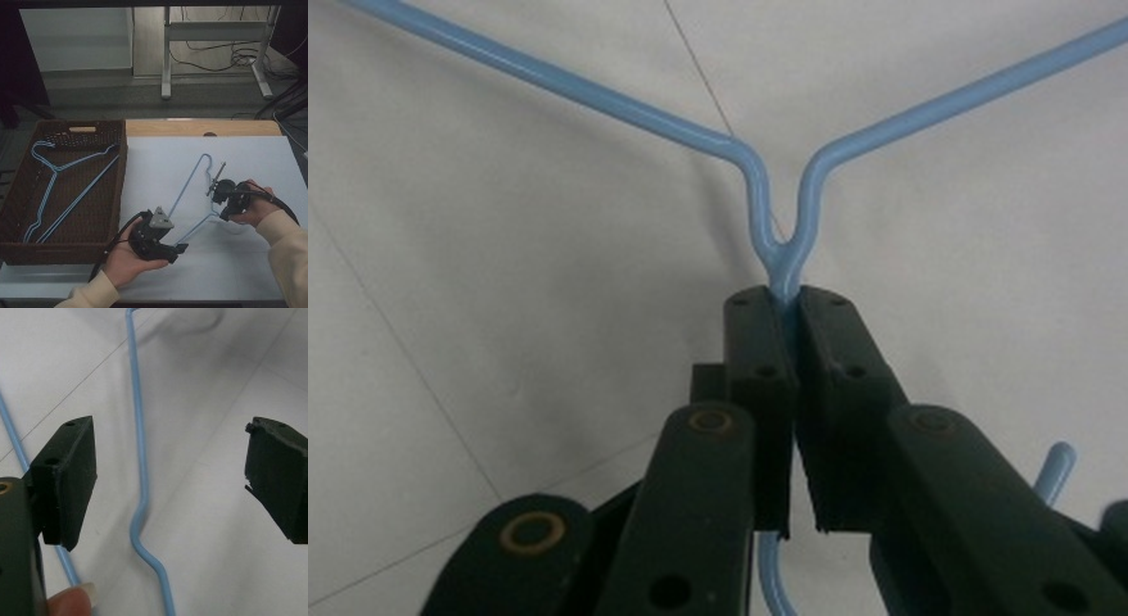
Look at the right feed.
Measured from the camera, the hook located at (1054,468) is 137 millimetres away.
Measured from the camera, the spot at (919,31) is 120 millimetres away.
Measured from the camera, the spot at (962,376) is 134 millimetres away.
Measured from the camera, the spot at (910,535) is 63 millimetres away.
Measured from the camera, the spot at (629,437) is 138 millimetres away.
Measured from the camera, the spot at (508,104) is 124 millimetres away.
